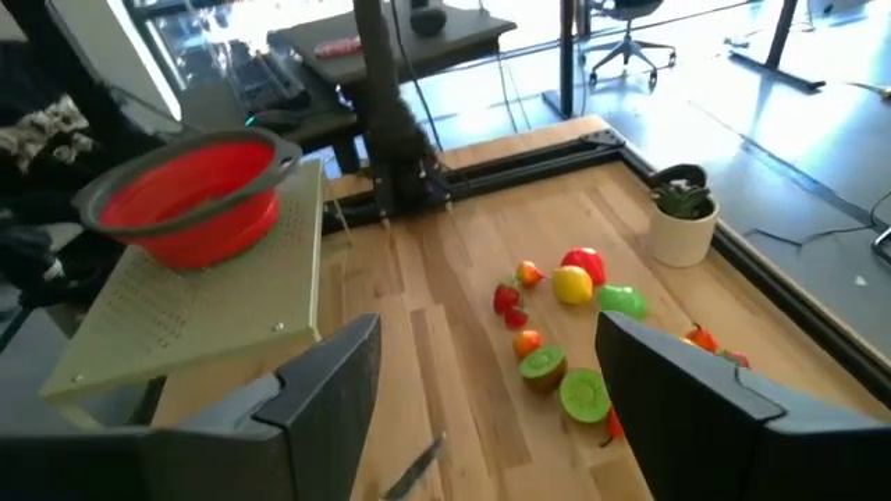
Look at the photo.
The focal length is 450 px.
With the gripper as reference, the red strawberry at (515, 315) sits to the right.
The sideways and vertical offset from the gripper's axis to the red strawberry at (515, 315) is 2.4 inches to the right and 8.1 inches down.
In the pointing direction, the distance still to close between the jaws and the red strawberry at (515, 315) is 14.9 inches.
